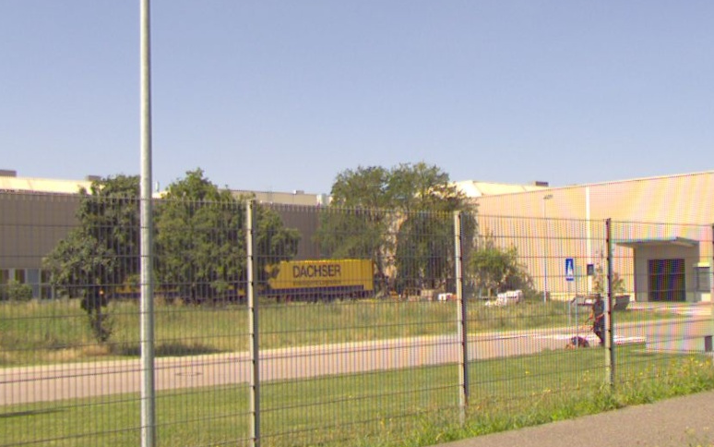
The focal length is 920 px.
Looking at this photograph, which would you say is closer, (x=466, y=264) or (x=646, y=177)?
(x=466, y=264)

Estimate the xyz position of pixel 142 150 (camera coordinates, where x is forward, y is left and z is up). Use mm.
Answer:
(9678, 2298, 751)

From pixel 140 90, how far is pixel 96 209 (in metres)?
20.9

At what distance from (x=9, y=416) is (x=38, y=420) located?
0.88 metres

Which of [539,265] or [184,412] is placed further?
[184,412]

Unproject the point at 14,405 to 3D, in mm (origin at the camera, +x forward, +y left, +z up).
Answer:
(16851, 6481, -3303)

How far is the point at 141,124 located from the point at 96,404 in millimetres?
7733

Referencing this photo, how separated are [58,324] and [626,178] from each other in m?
57.1

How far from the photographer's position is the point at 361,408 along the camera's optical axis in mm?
14290

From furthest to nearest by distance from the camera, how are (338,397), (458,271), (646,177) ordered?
(646,177) > (338,397) > (458,271)

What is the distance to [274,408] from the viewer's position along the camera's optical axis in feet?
47.7

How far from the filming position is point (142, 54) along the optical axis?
9.82m

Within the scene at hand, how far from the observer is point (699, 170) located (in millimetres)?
76607

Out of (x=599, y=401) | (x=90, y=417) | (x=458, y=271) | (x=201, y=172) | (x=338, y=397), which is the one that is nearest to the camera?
(x=458, y=271)

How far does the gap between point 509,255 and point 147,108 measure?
162 inches

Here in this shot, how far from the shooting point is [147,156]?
32.1 feet

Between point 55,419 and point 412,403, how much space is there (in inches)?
221

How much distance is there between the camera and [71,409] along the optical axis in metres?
14.8

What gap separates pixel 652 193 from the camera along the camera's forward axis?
261 ft

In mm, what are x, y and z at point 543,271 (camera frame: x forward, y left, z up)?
(9835, -1969, -495)

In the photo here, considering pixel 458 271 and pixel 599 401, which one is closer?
pixel 458 271

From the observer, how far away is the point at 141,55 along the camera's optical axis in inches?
388

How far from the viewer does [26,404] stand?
16.8 meters
